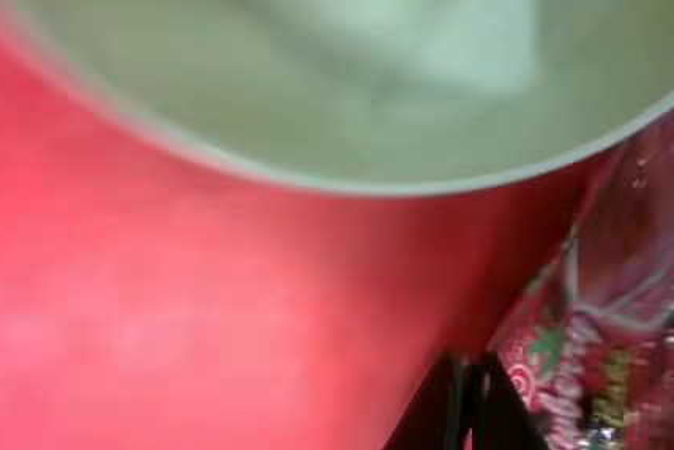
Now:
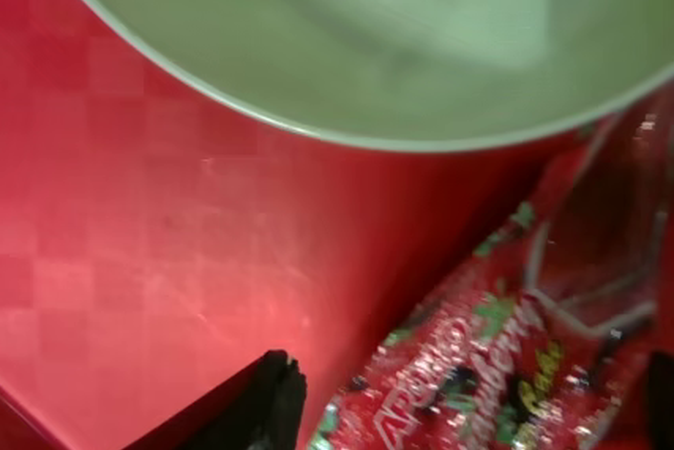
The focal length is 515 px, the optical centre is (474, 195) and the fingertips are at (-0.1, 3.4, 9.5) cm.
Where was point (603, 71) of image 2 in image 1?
[598, 91]
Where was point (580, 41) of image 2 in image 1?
[570, 60]
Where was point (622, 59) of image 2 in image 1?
[621, 82]
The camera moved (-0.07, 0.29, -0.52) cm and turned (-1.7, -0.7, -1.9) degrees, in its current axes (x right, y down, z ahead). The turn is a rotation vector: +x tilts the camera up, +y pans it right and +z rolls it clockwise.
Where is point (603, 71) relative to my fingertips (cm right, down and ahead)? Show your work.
In image 1: (598, 91)
Lens distortion: small
Without the rotation = (598, 91) rotated by (1.7, 0.7, 1.9) degrees = (609, 79)
Shift in y = 79 − 71 = 8 px, too small to triangulate
Depth ≈ 8.6 cm
Right of the camera = (x − centre x) × depth / focal length = (603 − 474) × 8.6 / 515 = 2.2 cm
Down from the camera = (y − centre y) × depth / focal length = (71 − 195) × 8.6 / 515 = -2.1 cm
Offset = (right, down, depth) − fingertips = (2.2, -2.1, 8.6) − (-0.1, 3.4, 9.5) = (2.3, -5.5, -0.9) cm
Between the fingers? no
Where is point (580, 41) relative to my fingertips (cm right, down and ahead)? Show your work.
In image 1: (570, 60)
Lens distortion: small
Without the rotation = (570, 60) rotated by (1.7, 0.7, 1.9) degrees = (582, 47)
Shift in y = 47 − 41 = 6 px, too small to triangulate
Depth ≈ 10.8 cm
Right of the camera = (x − centre x) × depth / focal length = (580 − 474) × 10.8 / 515 = 2.2 cm
Down from the camera = (y − centre y) × depth / focal length = (41 − 195) × 10.8 / 515 = -3.2 cm
Offset = (right, down, depth) − fingertips = (2.2, -3.2, 10.8) − (-0.1, 3.4, 9.5) = (2.3, -6.6, 1.3) cm
Between the fingers? no
